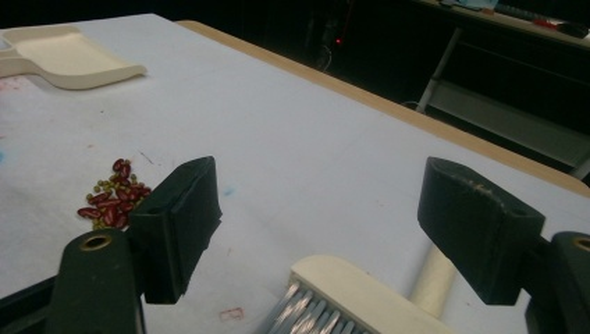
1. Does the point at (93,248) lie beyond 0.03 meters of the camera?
Yep.
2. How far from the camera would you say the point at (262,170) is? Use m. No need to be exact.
Roughly 0.29 meters.
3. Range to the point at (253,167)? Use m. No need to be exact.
Roughly 0.30 meters.
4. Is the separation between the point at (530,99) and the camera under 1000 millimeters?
Nope.
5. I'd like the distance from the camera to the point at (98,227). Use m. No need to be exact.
Roughly 0.21 meters.
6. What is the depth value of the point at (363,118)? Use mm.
Roughly 413 millimeters.
